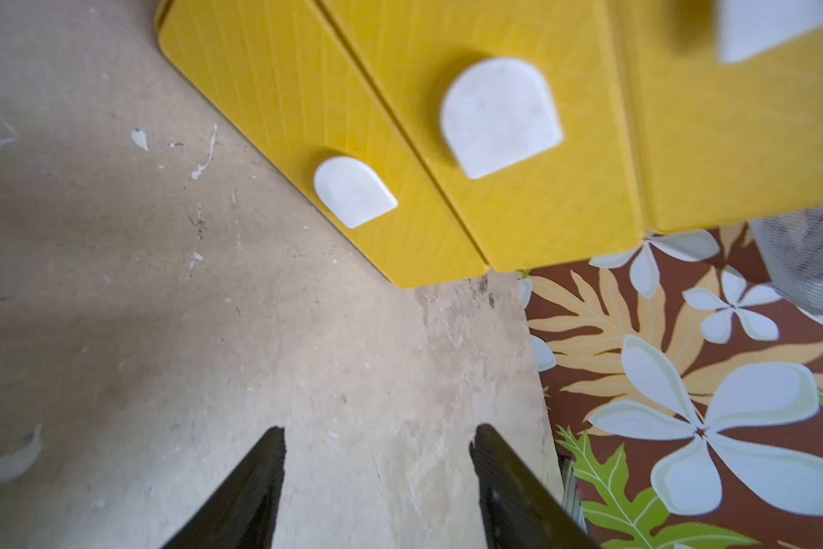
- Is the target, the white handle at [499, 125], left or right of where the fingers are?
= right
- Estimate how much forward motion is left before the fingertips draw even with the white handle at [499, 125]. (Unit: m)
= 0.044
- Is the white handle at [499, 125] higher or lower than the gripper's aim point in the wrist camera, and by what distance (m)? Use signs: + is down.
= -0.082
